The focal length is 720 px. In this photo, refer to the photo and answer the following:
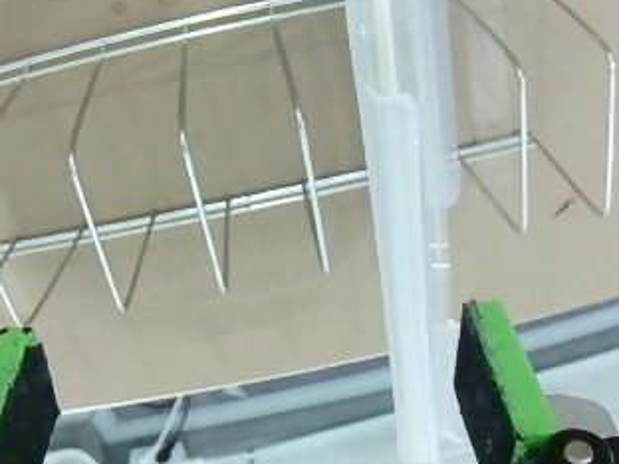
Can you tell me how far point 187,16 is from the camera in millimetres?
302

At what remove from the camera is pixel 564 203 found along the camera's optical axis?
36.5 cm

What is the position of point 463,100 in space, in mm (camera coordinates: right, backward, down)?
(73, -332, -62)

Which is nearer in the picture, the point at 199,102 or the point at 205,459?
the point at 199,102

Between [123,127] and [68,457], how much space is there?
5.074 ft

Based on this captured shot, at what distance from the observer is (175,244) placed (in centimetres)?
36.1

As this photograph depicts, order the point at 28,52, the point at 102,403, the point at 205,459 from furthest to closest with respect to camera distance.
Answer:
1. the point at 205,459
2. the point at 102,403
3. the point at 28,52

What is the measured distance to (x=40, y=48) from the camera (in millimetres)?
302

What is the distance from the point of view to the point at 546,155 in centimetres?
34.7

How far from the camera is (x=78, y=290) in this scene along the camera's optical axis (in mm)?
372

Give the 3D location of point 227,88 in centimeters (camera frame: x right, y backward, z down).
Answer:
(-3.7, -32.0, -6.5)

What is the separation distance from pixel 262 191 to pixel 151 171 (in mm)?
55

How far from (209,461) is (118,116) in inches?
59.49

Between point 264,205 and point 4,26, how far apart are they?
0.150 m

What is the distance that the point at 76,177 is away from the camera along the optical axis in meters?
0.331

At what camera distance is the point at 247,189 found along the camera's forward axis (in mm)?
348

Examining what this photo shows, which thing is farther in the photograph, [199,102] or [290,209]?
[290,209]
